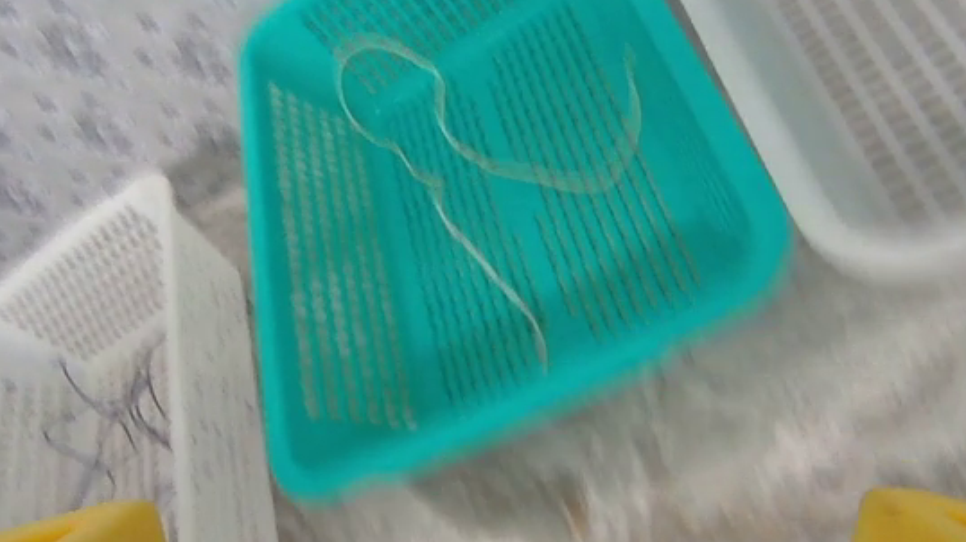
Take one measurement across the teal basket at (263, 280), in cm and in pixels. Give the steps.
Actual size ≈ 26.1 cm
Edges: (253, 285), (685, 36)
Size in the image = √((685 − 253)² + (285 − 36)²) = 499 px
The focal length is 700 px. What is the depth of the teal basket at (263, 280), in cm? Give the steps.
Depth = focal length × actual size ÷ size in the image = 700 × 26.1 ÷ 499 = 36.6 cm
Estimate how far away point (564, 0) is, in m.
0.495
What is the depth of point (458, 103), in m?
0.512
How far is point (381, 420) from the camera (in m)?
0.396
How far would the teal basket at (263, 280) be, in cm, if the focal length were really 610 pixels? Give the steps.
Depth = focal length × actual size ÷ size in the image = 610 × 26.1 ÷ 499 = 31.9 cm
